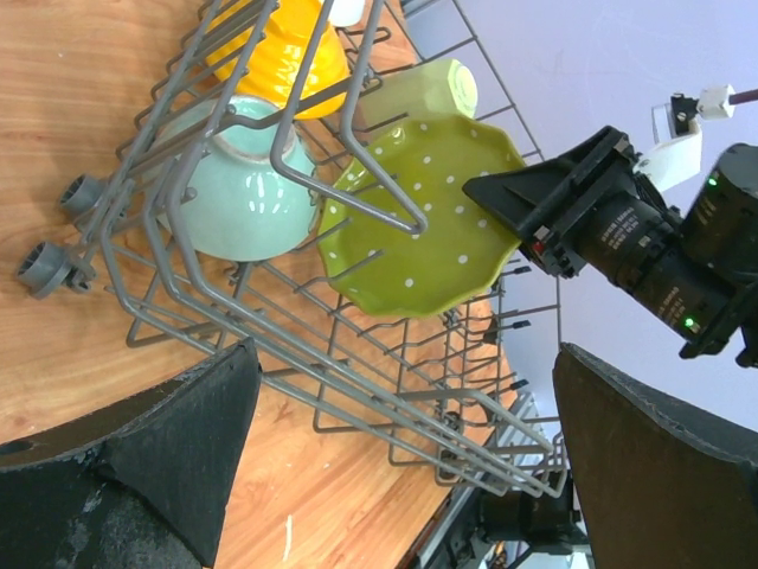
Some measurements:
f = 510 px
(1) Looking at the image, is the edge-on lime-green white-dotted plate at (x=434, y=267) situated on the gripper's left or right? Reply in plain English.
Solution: Relative to the gripper, the edge-on lime-green white-dotted plate at (x=434, y=267) is on the right.
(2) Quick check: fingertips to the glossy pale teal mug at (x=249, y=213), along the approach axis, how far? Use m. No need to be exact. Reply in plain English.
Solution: The approach-axis offset between the TCP and the glossy pale teal mug at (x=249, y=213) is 0.15 m.
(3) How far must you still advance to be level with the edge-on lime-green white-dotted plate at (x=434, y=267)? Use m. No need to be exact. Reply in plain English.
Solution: In the pointing direction, the distance still to close between the jaws and the edge-on lime-green white-dotted plate at (x=434, y=267) is 0.19 m.
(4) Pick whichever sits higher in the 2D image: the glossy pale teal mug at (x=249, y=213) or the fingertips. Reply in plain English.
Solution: In the 2D image, the glossy pale teal mug at (x=249, y=213) appears higher than the fingertips.
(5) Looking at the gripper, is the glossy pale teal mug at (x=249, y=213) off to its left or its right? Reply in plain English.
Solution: For alignment with the glossy pale teal mug at (x=249, y=213), the direction of travel is left.
